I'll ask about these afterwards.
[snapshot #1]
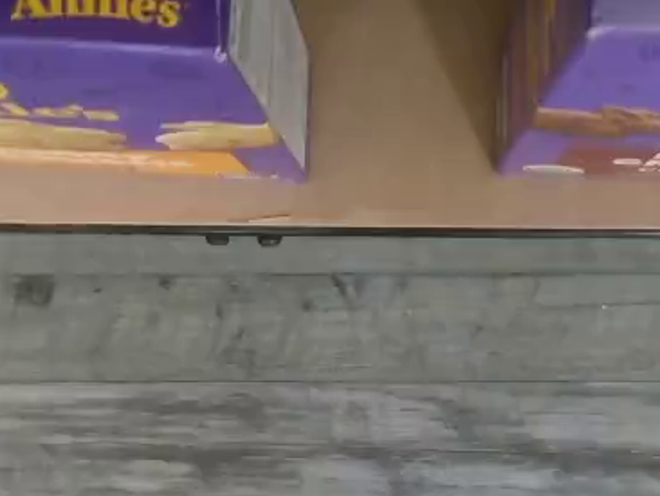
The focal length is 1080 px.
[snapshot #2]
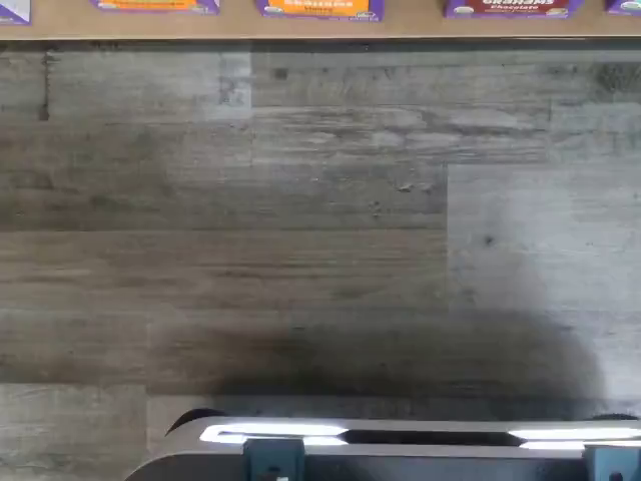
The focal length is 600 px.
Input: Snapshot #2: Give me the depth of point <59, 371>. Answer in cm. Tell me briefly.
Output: I'd estimate 79.3 cm.
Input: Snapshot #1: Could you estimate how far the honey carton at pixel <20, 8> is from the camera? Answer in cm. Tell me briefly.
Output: Roughly 21.0 cm from the viewpoint.
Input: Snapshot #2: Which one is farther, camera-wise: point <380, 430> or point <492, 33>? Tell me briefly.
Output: Farther: point <492, 33>
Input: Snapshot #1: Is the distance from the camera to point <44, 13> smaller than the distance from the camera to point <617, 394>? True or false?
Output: true
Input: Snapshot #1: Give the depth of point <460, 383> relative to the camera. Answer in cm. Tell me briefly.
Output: Estimated at 46.7 cm.
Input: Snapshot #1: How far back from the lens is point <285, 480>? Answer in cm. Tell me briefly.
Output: 46.8 cm or so.
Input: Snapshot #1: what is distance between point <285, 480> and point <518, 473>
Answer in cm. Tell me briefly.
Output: Close to 10.1 cm.
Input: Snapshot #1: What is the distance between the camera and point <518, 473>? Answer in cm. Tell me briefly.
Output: The camera is 46.3 cm from point <518, 473>.
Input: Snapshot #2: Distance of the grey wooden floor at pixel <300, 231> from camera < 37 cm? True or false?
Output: false
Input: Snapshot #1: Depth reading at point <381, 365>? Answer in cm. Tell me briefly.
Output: Close to 46.9 cm.
